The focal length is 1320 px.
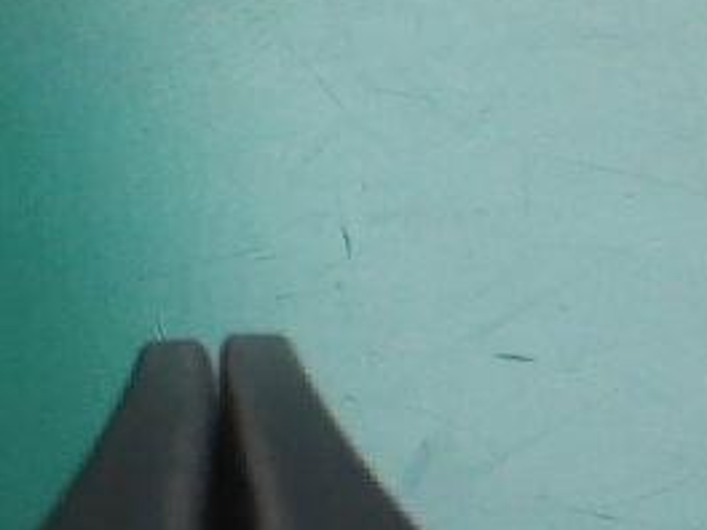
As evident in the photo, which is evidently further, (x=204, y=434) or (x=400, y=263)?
(x=400, y=263)

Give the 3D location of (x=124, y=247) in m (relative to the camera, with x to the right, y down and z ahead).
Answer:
(-0.061, -0.004, 0.351)

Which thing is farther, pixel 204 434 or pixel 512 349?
pixel 512 349

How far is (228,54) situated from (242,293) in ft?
0.232

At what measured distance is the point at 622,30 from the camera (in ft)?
1.234

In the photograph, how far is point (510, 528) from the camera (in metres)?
0.331

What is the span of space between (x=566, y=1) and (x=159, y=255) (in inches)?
5.36

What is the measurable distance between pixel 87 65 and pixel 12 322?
0.253ft

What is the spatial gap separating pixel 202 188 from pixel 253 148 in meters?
0.018

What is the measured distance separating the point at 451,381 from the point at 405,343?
0.047 ft

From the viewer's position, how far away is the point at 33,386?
33.7cm

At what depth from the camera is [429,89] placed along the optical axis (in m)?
0.369

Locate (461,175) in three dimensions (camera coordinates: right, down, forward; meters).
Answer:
(0.029, -0.024, 0.360)

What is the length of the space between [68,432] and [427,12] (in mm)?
153

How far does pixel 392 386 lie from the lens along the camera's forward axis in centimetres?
34.1

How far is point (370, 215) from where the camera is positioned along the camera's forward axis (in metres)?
0.356

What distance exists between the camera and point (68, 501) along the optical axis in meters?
0.090

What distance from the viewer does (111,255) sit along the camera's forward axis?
0.350 m

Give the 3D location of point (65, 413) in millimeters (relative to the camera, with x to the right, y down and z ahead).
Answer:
(-72, 38, 336)

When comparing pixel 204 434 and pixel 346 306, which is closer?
pixel 204 434

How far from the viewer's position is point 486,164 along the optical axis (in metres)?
0.362
